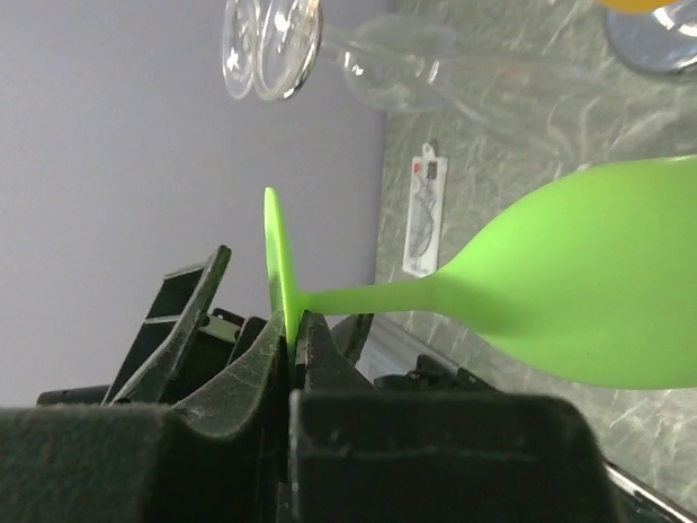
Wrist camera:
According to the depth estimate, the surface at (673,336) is 0.145 metres from the camera.
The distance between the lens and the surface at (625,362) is 0.151 metres.
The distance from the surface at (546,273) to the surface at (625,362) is 0.037 metres.
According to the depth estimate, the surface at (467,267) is 0.159 metres from the camera.
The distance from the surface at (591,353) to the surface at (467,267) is 0.044 metres.
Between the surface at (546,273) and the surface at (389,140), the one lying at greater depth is the surface at (389,140).
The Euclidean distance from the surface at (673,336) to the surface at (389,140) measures 0.700 metres.
